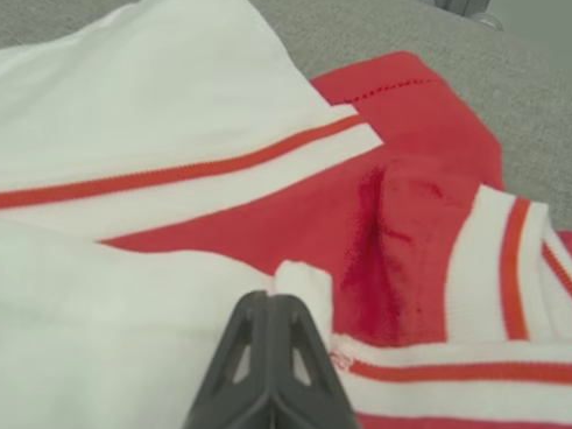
### quick q: point <463, 110> farther from cam than point <54, 34>? Return a boolean.
false

### Is point <303, 6> or is point <99, 288> the farther one from the camera? Tell me briefly.
Point <303, 6>, by depth.

### Tell me: point <422, 41> or point <183, 173>, which is nearer the camera? Tell me briefly.
Point <183, 173> is nearer.

### Estimate how far from the lens point <396, 261> is. Measure in centimeters. Tell me briefly.
Around 12.5 cm.

### Now find how far point <396, 261> is from point <183, 173>. Measure in centimeters. Tell me briefly.
5.1 cm

### How far is it from point <463, 110> over to point <303, 6> (centimeters)? Tell me briefly.
Roughly 11.2 cm in a straight line.

